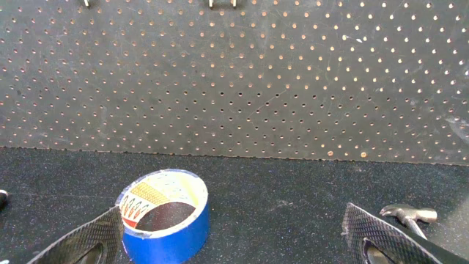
[request] Suppose two copies of the pegboard near 321,79 slid sideways at the same speed in opposite directions. Which way, left or right, is the one that exits the photo first going? Answer in JSON.
[reply] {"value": "right"}
[request] If this image were rotated 180 degrees, which side of the gripper would the tape roll near 168,245 be on, left or right? Answer in JSON.
[reply] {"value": "right"}
